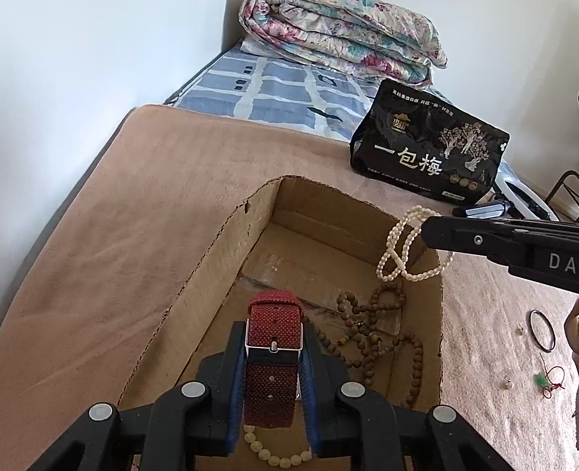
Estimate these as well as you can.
Question: Depth of the tan blanket at 112,249 from the viewer? Use centimeters. Round it.
Answer: 25 centimetres

Question: Depth of the loose pale bead at 508,384 from the viewer? Use centimeters. Round it.
Answer: 24 centimetres

Question: Depth of the cardboard box at 216,259 from the viewer? Use centimeters. Round it.
Answer: 21 centimetres

